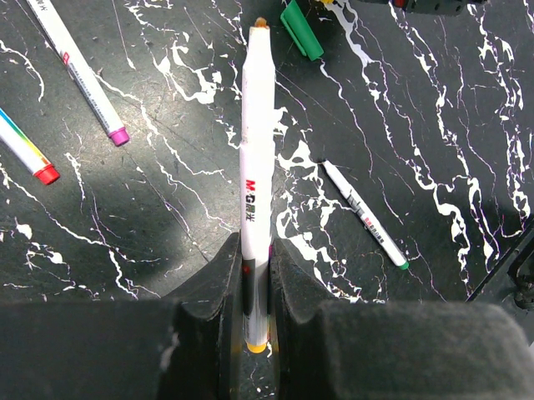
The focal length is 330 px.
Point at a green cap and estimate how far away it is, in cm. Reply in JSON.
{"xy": [294, 20], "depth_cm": 22.5}
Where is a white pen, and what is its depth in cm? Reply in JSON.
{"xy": [359, 206], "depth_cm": 26.3}
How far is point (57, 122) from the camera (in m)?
0.180
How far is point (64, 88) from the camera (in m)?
0.180
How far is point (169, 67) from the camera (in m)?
0.203
